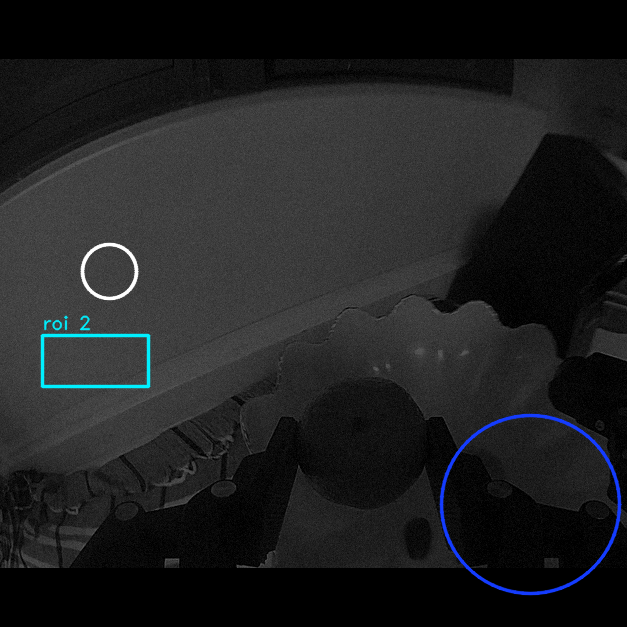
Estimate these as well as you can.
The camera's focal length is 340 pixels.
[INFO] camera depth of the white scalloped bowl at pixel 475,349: 27.7 cm
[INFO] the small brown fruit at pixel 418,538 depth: 18.1 cm
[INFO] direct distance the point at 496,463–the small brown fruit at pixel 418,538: 7.3 cm
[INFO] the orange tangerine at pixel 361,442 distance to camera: 9.1 cm
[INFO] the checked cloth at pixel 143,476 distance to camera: 25.0 cm
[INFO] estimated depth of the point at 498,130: 30.3 cm
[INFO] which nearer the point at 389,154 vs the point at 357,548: the point at 357,548
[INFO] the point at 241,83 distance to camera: 24.0 cm
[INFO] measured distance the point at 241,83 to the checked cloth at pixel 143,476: 34.8 cm
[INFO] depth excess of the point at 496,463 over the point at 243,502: 11.7 cm
